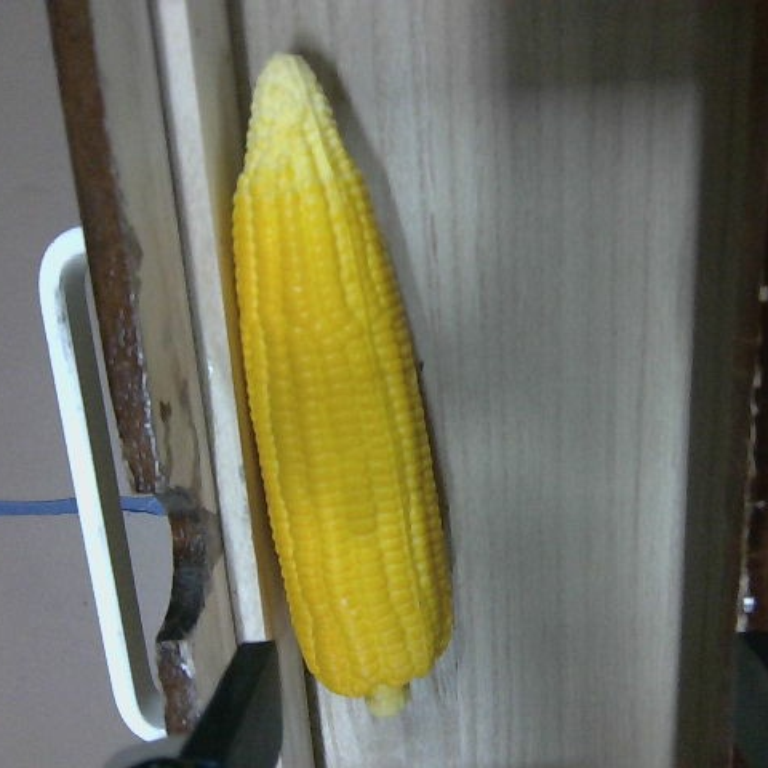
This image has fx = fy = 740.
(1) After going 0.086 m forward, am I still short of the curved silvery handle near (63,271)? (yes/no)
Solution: No
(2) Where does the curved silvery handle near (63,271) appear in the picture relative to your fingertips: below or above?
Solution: Above
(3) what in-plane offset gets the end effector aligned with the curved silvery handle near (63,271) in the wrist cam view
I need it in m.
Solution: 0.119 m left, 0.084 m up
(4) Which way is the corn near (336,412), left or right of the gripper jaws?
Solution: Left
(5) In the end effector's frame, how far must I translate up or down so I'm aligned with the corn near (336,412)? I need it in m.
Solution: 0.050 m up
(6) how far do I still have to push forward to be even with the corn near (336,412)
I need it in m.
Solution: About 0.019 m
